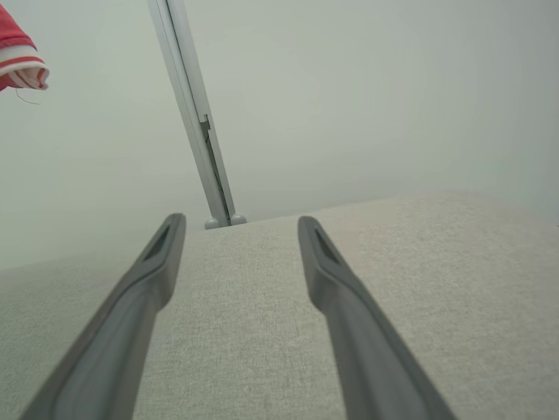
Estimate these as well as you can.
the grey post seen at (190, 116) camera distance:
627 millimeters.
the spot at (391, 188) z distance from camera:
730 millimeters.
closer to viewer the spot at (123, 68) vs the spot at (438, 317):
The spot at (438, 317).
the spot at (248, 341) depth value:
234 millimeters.
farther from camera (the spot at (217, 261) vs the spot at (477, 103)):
The spot at (477, 103).
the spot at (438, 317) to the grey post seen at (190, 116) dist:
586 millimeters.
